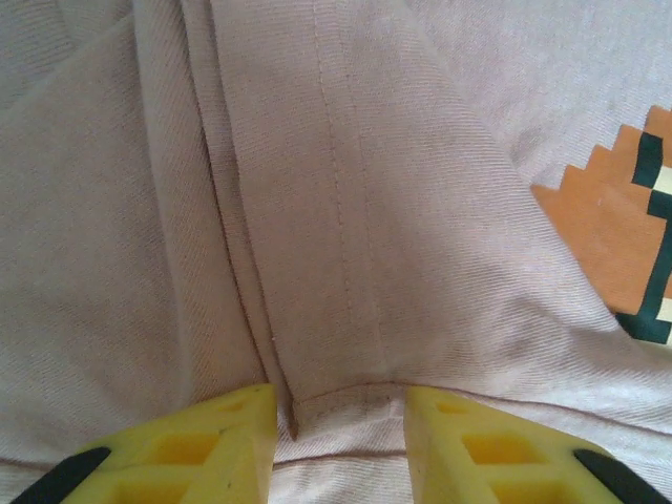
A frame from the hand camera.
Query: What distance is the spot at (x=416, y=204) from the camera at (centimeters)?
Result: About 10.1 centimeters from the camera.
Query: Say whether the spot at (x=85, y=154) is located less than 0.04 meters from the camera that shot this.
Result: No.
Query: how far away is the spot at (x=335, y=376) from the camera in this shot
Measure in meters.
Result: 0.105 meters or so.
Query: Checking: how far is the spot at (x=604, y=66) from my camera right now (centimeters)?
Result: I'd estimate 10.4 centimeters.
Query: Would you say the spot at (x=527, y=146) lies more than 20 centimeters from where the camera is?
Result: No.
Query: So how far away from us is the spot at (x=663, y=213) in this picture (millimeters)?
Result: It's 113 millimeters away.
